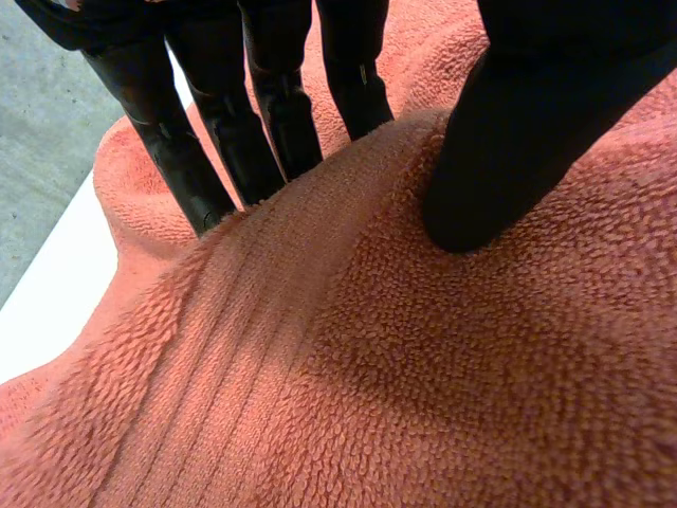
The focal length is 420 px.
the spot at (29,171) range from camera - 46.8 cm
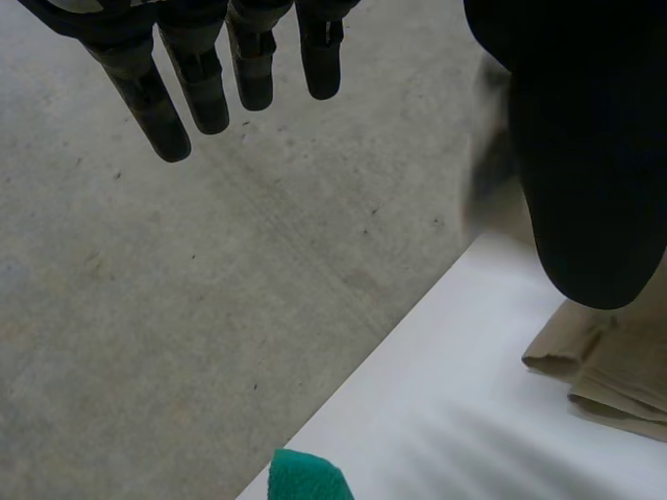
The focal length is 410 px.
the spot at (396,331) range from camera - 67.4 cm
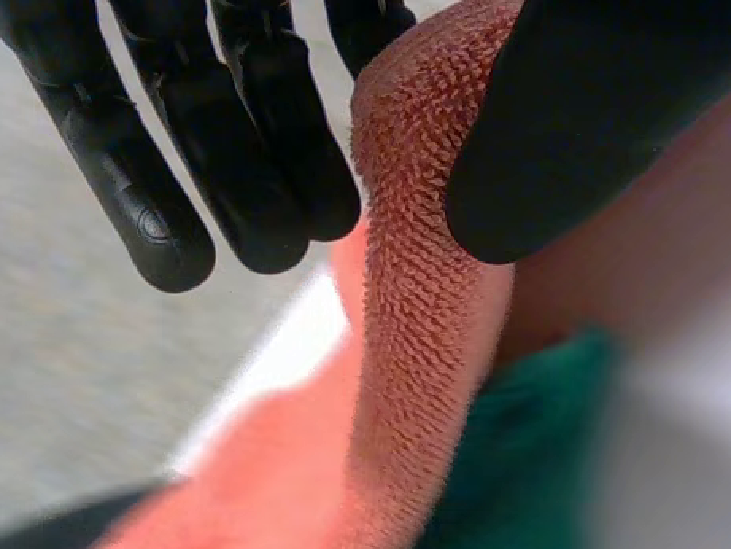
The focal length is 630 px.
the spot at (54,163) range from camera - 57.3 cm
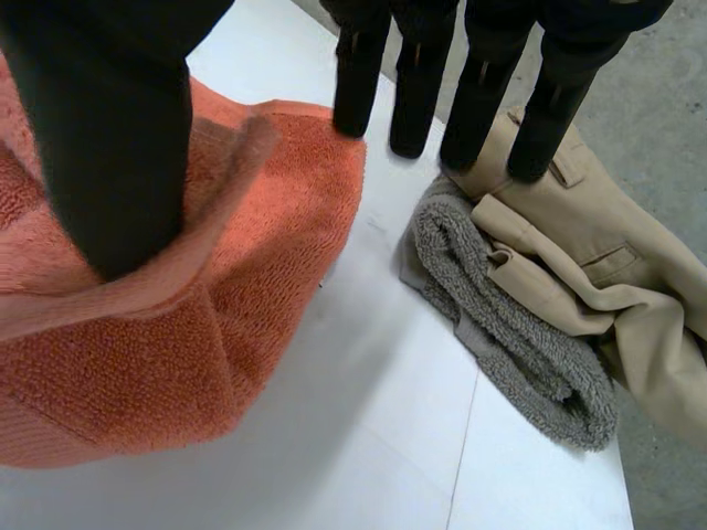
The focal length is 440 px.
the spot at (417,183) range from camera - 43.0 cm
